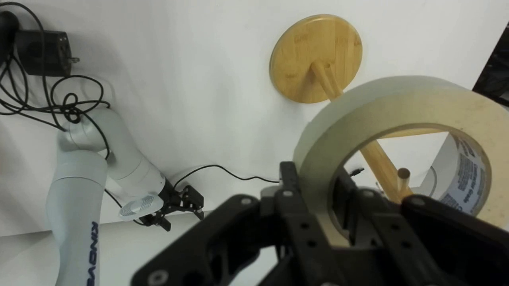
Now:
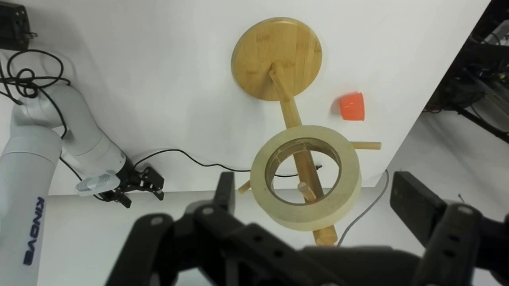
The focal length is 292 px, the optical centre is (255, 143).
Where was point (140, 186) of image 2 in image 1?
[181, 207]
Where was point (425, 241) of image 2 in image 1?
on the gripper
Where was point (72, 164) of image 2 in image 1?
[112, 190]
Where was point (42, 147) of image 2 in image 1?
[90, 170]
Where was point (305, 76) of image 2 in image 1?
[345, 73]
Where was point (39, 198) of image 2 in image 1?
[93, 223]
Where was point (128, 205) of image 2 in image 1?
[168, 228]
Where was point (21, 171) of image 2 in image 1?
[73, 196]
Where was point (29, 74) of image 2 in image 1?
[73, 99]
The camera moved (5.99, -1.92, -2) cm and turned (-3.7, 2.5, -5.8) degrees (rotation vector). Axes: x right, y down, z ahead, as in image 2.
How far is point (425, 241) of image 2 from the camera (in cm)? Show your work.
Match in image 1: it moves with the camera, so can't triangulate
Depth by eye ≈ 13.0 cm
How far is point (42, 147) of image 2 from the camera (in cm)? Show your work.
Match in image 1: (90, 170)
Lens distortion: small
With the camera's turn undone = (90, 170) rotated by (3.7, -2.5, 5.8) degrees = (72, 134)
Shift in x = 72 − 42 = 30 px
Pixels from centre = 72 − 255 = -183 px
Depth = (focal length × move right − pixels from centre × move ahead) / shift = (292 × 5.99 − (-183) × (-2)) / 30 = (1749.08 − 366) / 30 = 1383.08 / 30 = 46.1 cm
